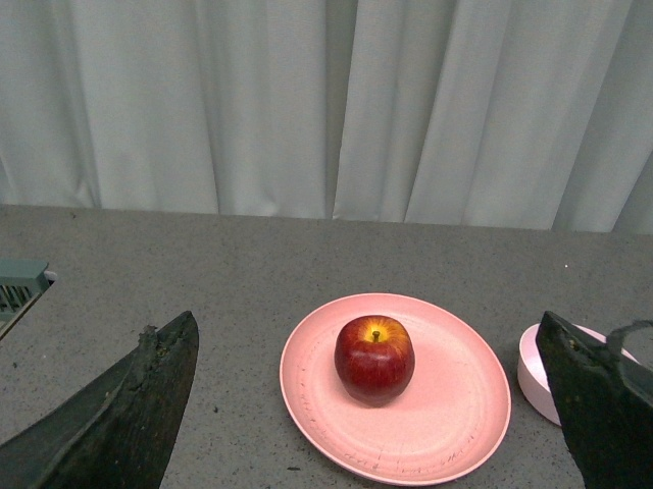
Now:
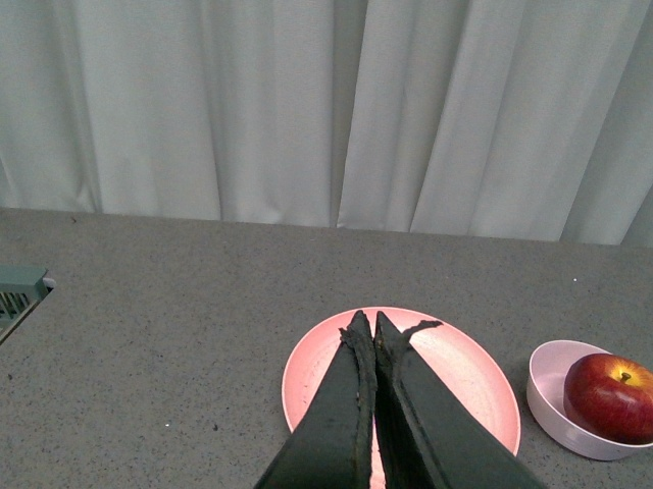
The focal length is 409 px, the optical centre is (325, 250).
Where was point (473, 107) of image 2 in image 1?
[464, 98]
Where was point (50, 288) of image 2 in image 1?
[51, 281]
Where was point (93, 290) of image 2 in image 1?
[94, 282]
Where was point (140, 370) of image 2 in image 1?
hidden
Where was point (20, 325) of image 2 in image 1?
[23, 317]
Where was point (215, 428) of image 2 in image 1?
[216, 410]
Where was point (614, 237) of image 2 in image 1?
[605, 225]
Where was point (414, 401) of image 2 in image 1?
on the gripper
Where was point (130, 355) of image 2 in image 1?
[131, 343]
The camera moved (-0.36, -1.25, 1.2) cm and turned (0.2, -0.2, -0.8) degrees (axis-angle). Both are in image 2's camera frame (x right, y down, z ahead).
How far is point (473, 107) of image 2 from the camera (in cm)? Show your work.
In image 1: (464, 98)
Lens distortion: small
Corrected for the turn = (464, 98) rotated by (-0.2, 0.2, 0.8) degrees = (468, 101)
Disparity in y = 101 − 107 = -6 px, too small to triangulate
Depth ≈ 58.2 cm
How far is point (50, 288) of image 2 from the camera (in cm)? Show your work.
In image 1: (51, 281)
Lens distortion: small
Corrected for the turn = (51, 281) rotated by (-0.2, 0.2, 0.8) degrees = (53, 279)
Disparity in y = 279 − 288 = -9 px, too small to triangulate
Depth ≈ 56.2 cm
